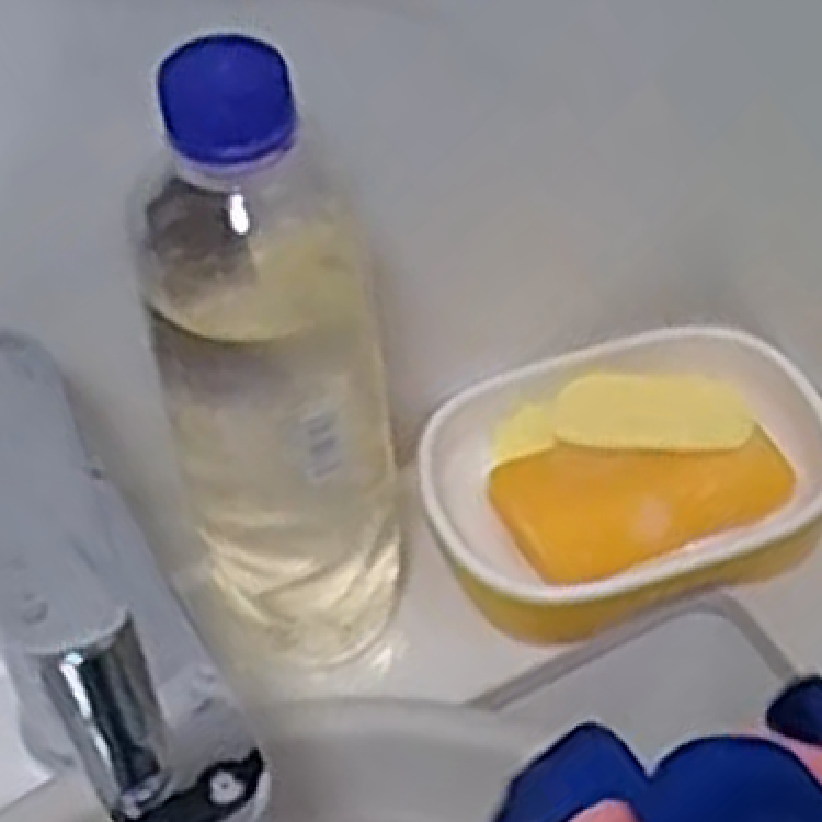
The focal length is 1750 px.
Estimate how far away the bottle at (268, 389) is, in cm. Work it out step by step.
Edge pixels: (199, 35), (340, 663)
True span ≈ 19.1 cm
Span in the image = √((340 - 199)² + (663 - 35)²) = 644 px
Depth = focal length · true span / span in the image = 1750 · 19.1 / 644 = 51.9 cm
